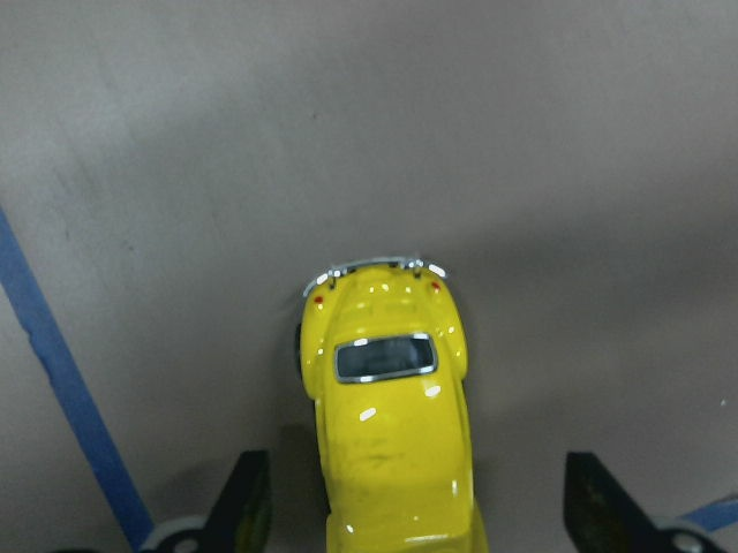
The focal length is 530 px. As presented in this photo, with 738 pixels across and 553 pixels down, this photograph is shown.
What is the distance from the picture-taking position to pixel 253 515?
0.13 metres

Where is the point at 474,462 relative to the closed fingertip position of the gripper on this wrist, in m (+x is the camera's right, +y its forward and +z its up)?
(0.022, 0.021, -0.005)

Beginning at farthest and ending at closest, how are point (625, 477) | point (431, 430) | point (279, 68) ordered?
point (625, 477)
point (279, 68)
point (431, 430)

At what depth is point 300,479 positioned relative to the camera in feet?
0.59

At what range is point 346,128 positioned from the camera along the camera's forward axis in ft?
0.54

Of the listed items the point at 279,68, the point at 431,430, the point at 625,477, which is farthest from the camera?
the point at 625,477

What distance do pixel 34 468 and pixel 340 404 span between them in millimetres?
113

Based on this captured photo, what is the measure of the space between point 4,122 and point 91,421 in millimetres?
97

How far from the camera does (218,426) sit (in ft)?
0.58

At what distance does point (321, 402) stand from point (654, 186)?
12.4 cm

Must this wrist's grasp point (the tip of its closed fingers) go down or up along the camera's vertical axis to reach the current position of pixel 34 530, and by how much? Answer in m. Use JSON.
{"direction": "down", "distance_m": 0.027}

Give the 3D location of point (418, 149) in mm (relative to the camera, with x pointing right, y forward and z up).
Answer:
(14, 167, 40)

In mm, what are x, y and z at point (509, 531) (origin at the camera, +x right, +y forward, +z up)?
(47, 185, -88)

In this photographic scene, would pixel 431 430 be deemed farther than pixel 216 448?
No

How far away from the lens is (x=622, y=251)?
17.3 centimetres

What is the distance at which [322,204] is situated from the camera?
0.552 ft

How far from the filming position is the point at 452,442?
14.3 cm

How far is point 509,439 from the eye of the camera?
180 millimetres

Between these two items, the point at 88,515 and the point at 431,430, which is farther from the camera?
the point at 88,515

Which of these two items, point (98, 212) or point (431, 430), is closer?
point (431, 430)

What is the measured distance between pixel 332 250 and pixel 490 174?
55mm

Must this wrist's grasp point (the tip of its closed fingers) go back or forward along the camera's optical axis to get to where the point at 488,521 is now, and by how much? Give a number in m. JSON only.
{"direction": "forward", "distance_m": 0.024}

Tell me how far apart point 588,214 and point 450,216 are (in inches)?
1.75

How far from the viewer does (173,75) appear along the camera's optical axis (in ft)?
0.53

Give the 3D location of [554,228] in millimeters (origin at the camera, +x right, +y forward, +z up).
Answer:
(58, 172, 16)

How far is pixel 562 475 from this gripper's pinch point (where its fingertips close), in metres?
0.06

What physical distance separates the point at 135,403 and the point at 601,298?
156 mm
